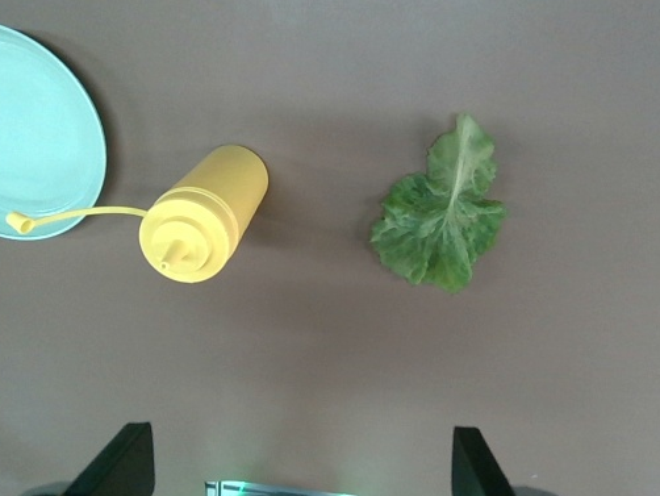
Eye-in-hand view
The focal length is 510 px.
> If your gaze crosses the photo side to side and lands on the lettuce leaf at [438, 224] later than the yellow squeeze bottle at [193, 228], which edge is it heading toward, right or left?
right
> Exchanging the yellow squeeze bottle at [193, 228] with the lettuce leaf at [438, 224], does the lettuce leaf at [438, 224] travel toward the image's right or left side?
left
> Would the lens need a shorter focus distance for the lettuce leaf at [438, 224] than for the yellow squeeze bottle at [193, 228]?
no
